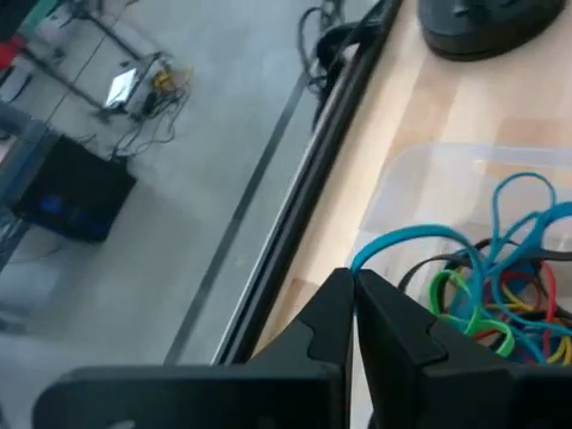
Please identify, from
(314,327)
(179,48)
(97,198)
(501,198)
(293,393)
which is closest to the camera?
(293,393)

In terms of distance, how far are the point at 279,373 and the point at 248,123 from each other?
2.155 meters

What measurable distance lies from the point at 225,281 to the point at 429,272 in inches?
58.51

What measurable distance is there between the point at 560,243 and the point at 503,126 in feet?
0.341

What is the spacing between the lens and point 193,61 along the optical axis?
2888mm

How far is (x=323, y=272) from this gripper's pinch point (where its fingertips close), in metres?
0.215

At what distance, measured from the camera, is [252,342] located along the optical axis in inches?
12.85

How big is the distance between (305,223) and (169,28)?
3.635m

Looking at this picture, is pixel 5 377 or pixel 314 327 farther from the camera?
pixel 5 377

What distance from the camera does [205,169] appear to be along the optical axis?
2.166 metres

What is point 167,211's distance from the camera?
7.225 feet

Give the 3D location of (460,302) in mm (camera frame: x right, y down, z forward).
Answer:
(102, 51, 217)

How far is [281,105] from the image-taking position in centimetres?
200.2

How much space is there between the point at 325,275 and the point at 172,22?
373.1 cm

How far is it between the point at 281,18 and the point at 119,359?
211.7 cm

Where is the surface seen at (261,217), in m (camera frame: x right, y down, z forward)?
(-0.104, 0.014, 1.725)

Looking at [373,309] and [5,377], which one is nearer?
[373,309]

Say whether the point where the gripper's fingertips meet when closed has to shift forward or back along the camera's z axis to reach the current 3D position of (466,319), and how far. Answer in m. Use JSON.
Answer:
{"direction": "forward", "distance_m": 0.095}

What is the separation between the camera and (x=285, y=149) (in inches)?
72.15

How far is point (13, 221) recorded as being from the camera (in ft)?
8.511

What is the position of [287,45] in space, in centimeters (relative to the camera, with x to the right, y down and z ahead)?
(1.4, -96.7, 222.3)

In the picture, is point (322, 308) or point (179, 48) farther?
point (179, 48)

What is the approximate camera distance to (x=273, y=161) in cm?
184.2

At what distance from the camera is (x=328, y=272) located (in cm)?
31.8

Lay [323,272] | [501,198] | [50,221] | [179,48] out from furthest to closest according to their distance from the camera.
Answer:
[179,48] → [50,221] → [323,272] → [501,198]

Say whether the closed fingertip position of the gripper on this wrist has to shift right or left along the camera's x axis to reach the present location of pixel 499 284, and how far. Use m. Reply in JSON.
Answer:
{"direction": "right", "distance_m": 0.101}

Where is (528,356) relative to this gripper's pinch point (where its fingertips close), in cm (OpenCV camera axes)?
(10.1, 5.1, 7.2)
